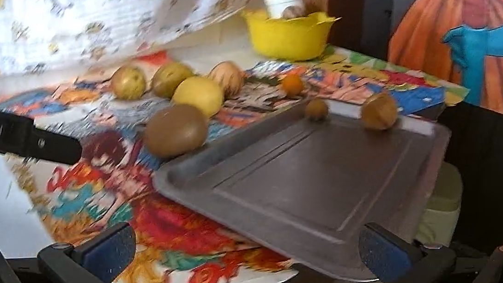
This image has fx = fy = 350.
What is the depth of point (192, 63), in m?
0.693
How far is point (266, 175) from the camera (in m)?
0.309
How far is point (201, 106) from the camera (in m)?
0.404
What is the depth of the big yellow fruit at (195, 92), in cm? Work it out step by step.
Actual size: about 5.9 cm
Edge pixels: (179, 85), (222, 104)
Size in the image = sqrt((222 - 179)^2 + (104 - 85)^2) = 47 px
Distance = focal length * actual size / size in the image = 350 * 5.9 / 47 = 43.9 cm
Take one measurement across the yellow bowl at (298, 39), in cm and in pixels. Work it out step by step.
Actual size: about 16.8 cm
Edge pixels: (249, 34), (327, 37)
Size in the image = sqrt((327 - 249)^2 + (37 - 34)^2) = 78 px
